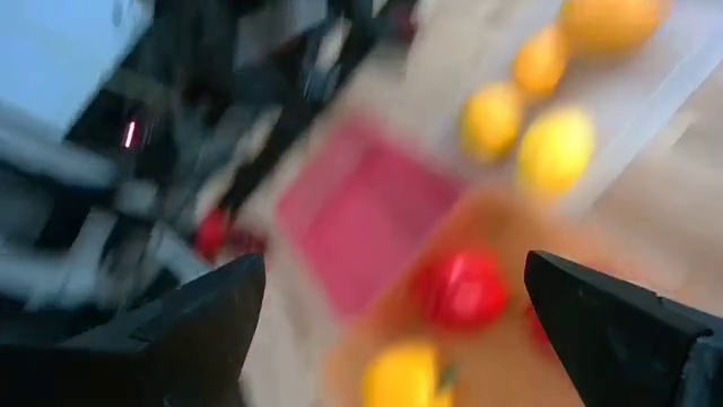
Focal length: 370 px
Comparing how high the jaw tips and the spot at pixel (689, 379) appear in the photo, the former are higher.
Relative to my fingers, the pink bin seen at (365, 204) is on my left.
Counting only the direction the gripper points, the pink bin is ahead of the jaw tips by 407 millimeters.
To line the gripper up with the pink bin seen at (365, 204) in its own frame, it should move 15 millimeters to the left and 130 millimeters down.
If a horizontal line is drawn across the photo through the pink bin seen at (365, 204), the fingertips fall below it.
